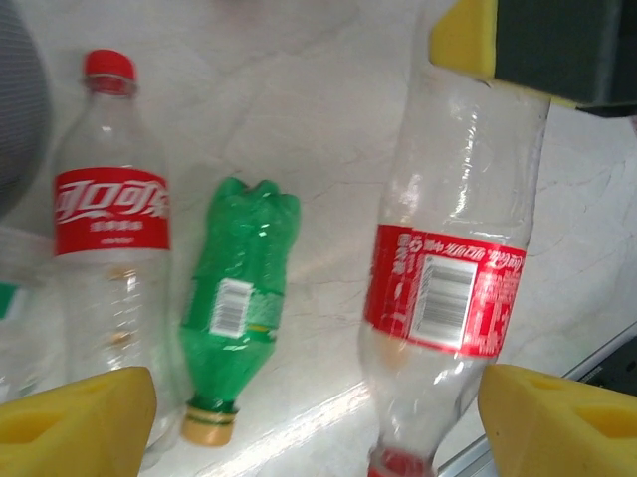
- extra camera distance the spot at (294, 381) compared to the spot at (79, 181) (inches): 3
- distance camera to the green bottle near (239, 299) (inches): 9
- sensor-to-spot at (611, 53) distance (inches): 5
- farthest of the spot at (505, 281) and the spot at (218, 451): spot at (218, 451)
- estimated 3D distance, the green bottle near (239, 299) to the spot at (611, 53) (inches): 8
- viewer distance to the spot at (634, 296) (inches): 17
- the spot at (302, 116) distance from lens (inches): 13
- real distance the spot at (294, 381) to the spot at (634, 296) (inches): 15
